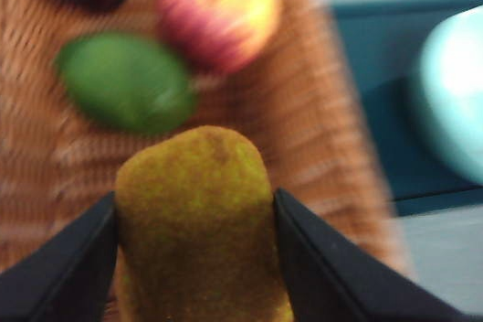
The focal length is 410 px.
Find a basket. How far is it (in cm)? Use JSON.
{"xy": [38, 164], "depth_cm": 22.6}
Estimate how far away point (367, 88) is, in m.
0.291
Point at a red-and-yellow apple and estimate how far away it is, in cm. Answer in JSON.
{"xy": [219, 1], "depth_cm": 21.9}
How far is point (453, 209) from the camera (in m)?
0.264
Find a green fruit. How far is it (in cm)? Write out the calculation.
Position in the image: (121, 79)
Edge pixels: (57, 65), (195, 98)
Size in pixels = √((195 − 57)² + (98 − 65)²) = 142 px
True size ≈ 7.9 cm
Distance from the camera = focal length × true size / size in pixels = 410 × 7.9 / 142 = 22.8 cm
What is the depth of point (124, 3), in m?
0.284
